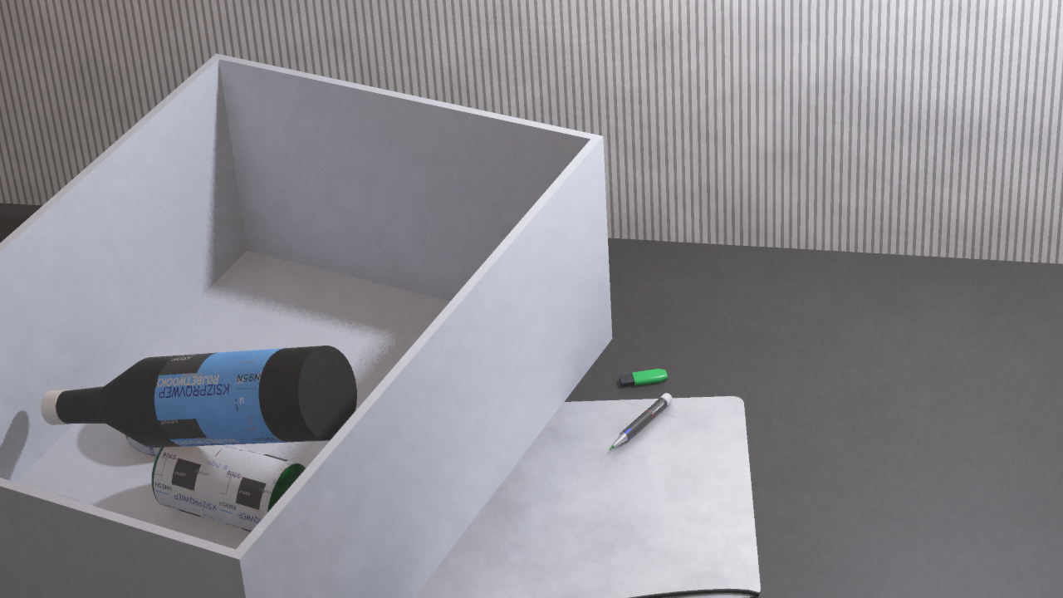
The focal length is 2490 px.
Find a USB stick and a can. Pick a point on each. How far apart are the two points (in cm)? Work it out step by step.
USB stick: at (643, 378), depth ≈ 223.6 cm
Can: at (222, 482), depth ≈ 206.7 cm
Gap in the image plane ≈ 36.6 cm
Depth gap = 223.6 - 206.7 = 16.9 cm
Straight-line distance = sqrt(gap in the image plane^2 + depth gap^2) = sqrt(36.6^2 + 16.9^2) = 40.3 cm
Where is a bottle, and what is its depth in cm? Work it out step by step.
Position in the image: (219, 398)
Opposite edges: (196, 354), (200, 445)
Size in the image = sqrt((200 - 196)^2 + (445 - 354)^2) = 91 px
Real size ≈ 7.5 cm
Depth = focal length * real size / size in the image = 2490 * 7.5 / 91 = 205.2 cm
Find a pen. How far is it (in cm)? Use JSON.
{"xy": [643, 419], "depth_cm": 218.4}
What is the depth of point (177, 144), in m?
2.288
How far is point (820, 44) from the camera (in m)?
2.364
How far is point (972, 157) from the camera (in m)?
2.406
